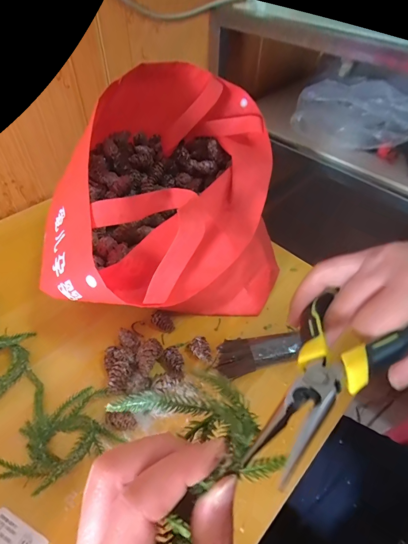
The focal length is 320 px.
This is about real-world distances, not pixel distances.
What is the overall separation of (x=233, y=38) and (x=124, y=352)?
0.684 metres

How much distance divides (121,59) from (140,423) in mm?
596

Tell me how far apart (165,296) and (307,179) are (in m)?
0.519

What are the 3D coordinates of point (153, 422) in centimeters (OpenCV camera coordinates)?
(-5.5, 16.6, 35.3)

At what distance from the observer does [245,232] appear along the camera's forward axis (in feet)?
1.230

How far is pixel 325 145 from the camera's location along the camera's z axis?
2.132 feet

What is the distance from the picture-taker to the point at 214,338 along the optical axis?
1.403 ft

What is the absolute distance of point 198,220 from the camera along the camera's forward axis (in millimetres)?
260

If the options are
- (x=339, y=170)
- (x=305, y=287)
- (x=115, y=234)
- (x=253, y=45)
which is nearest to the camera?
(x=305, y=287)

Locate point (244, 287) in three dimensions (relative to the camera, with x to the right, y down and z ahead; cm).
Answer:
(5.4, 2.0, 42.5)

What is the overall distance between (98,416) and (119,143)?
38.5 cm

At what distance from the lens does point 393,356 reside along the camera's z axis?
0.566 ft

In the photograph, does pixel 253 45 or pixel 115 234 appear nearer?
pixel 115 234

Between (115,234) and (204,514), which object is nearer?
(204,514)

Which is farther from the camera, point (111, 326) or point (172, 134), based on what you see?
point (172, 134)

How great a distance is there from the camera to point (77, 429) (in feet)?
1.119

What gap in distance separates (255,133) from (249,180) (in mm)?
118

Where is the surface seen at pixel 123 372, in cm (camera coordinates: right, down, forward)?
(-8.9, 11.1, 35.4)

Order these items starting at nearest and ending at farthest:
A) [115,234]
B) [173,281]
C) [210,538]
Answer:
1. [210,538]
2. [173,281]
3. [115,234]

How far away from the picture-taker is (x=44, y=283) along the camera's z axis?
335mm

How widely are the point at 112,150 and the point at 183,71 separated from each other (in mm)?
148

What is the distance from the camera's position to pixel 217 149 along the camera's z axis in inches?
19.84

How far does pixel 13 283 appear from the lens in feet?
1.482
